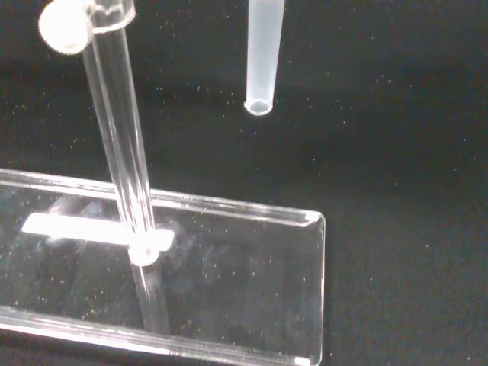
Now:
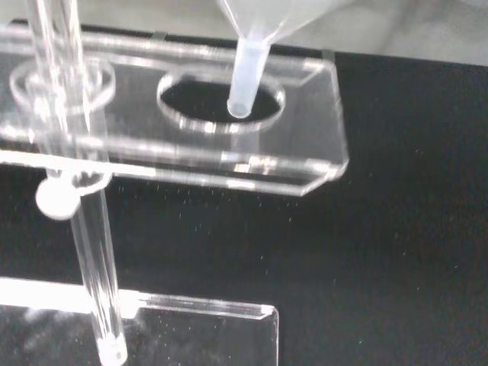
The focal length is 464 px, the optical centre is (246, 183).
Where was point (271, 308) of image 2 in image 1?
[318, 214]
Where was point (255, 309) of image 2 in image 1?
[298, 216]
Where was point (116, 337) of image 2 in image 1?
[146, 233]
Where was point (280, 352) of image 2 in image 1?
[327, 261]
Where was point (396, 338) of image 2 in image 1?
[459, 253]
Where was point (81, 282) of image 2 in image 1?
[109, 179]
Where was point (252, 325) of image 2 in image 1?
[294, 232]
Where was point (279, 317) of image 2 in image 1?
[326, 225]
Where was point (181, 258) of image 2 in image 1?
[218, 160]
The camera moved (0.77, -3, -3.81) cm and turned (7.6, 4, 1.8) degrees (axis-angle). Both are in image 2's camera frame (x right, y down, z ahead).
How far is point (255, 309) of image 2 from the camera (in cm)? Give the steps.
In image 1: (298, 216)
Lens distortion: small
Corrected for the turn = (298, 216) rotated by (-7.6, -4, -1.8) degrees = (268, 277)
Shift in y = 277 - 309 = -32 px
Pixels from centre = 277 - 183 = 94 px
Depth = (focal length · move down - pixels from centre · move ahead) / shift = (464 · (-3) - 94 · (-3.81)) / (-32) = (-1392 - (-358.14)) / (-32) = -1033.86 / (-32) = 32.3 cm
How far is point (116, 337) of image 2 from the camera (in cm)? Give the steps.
In image 1: (146, 233)
Lens distortion: small
Corrected for the turn = (146, 233) rotated by (-7.6, -4, -1.8) degrees = (111, 302)
Shift in y = 302 - 337 = -35 px
Pixels from centre = 302 - 183 = 119 px
Depth = (focal length · move down - pixels from centre · move ahead) / shift = (464 · (-3) - 119 · (-3.81)) / (-35) = (-1392 - (-453.39)) / (-35) = -938.61 / (-35) = 26.8 cm
